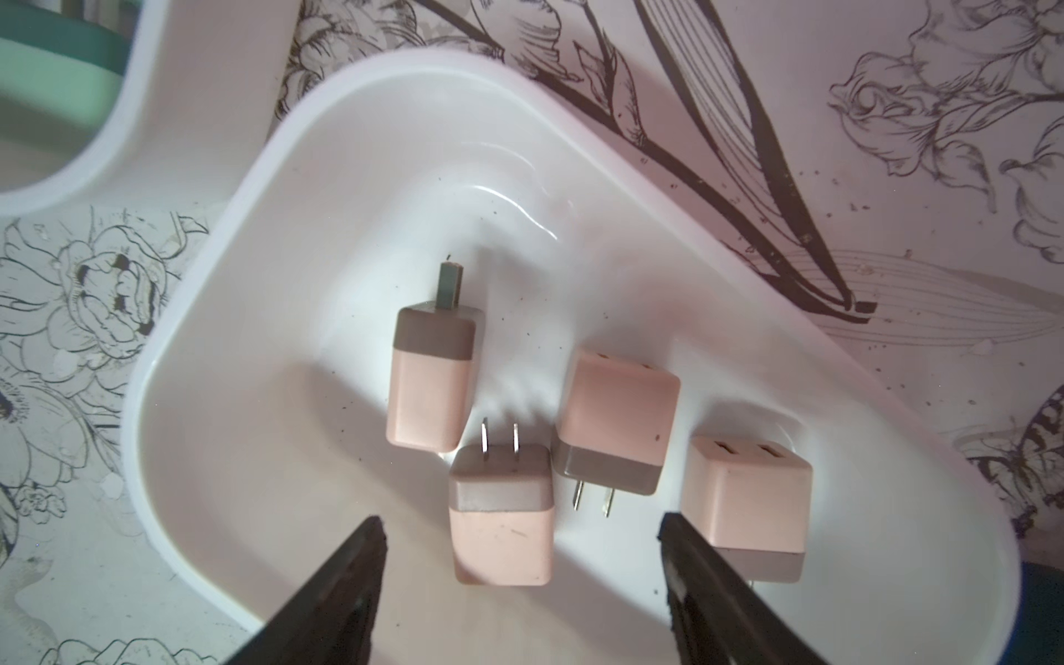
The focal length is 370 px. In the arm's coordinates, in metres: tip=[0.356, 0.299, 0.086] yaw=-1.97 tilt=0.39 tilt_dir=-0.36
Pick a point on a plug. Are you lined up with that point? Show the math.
Plug: pixel (500, 483)
Spot straight below the gripper: (529, 436)
Error right in the image ≈ -0.010 m
Error up in the image ≈ -0.009 m
Image right, in the arm's axes = (cos(yaw), sin(yaw)) = (cos(-1.97), sin(-1.97)) = (-0.389, -0.921)
Image up, in the arm's axes = (-sin(yaw), cos(yaw)) = (0.921, -0.389)
Move = error right × image right + error up × image up = -0.010 × (-0.389, -0.921) + (-0.009) × (0.921, -0.389) = (-0.004, 0.013) m
Goal = tip + move = (0.356, 0.299) + (-0.004, 0.013) = (0.352, 0.312) m
Length of the move = √((-0.004)² + 0.013²) = 0.014 m
Lined up (within 0.02 m)? 0.014 < 0.02, so yes
